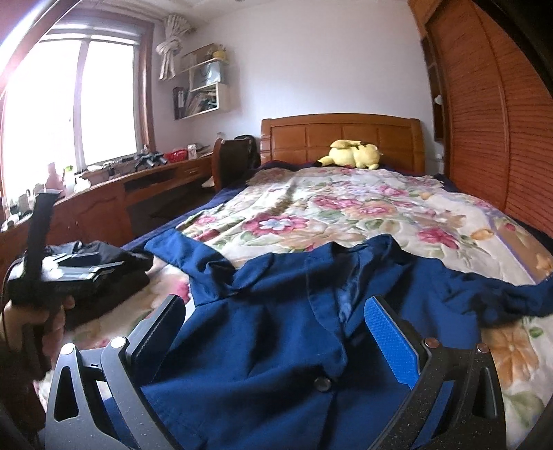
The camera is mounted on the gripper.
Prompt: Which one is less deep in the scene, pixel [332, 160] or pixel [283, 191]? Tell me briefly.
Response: Pixel [283, 191], I think.

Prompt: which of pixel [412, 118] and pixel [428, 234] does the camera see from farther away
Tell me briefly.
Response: The more distant is pixel [412, 118].

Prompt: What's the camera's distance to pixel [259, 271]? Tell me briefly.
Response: 40 cm, roughly.

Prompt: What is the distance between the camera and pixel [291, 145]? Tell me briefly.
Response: Maybe 172 cm.

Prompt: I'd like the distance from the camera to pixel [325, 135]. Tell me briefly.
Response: 162 cm, roughly.

